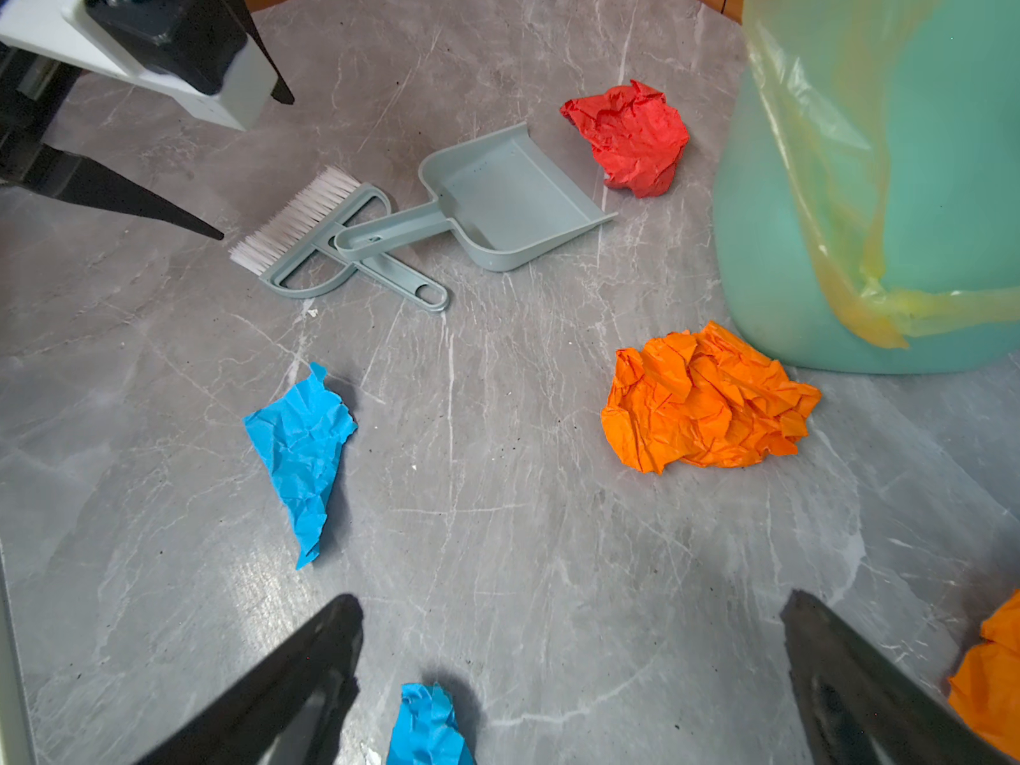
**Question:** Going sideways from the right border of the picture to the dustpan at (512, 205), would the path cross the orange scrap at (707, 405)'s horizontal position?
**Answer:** Yes.

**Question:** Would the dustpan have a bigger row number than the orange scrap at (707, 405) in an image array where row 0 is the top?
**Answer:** No.

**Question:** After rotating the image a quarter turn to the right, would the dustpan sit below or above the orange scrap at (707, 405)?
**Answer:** Above.

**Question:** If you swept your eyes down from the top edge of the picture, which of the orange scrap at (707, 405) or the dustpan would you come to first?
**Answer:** The dustpan.

